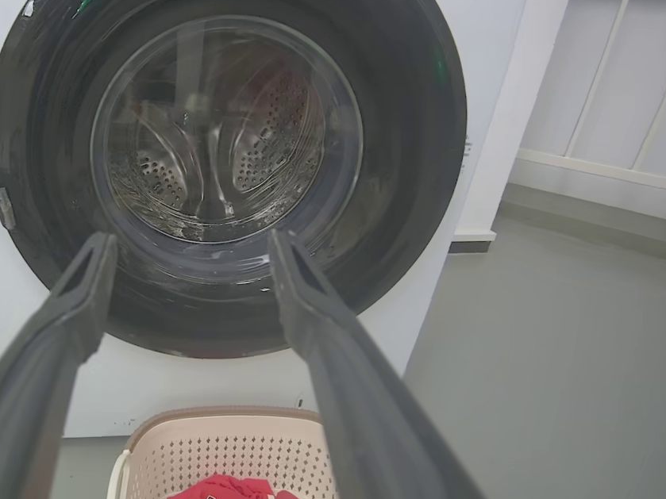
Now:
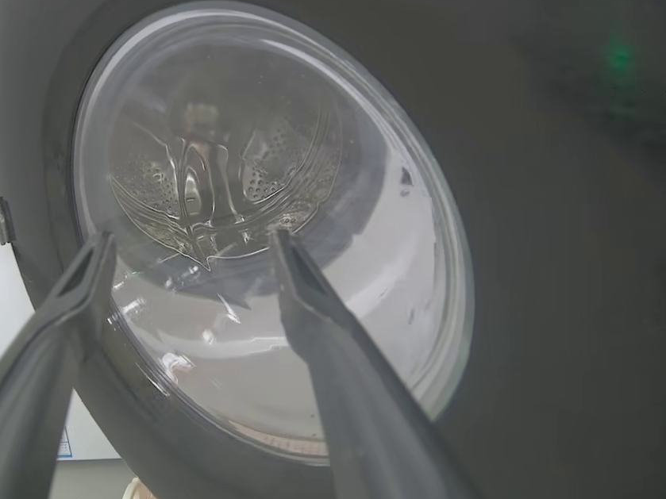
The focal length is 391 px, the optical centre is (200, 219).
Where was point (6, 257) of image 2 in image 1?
[8, 242]
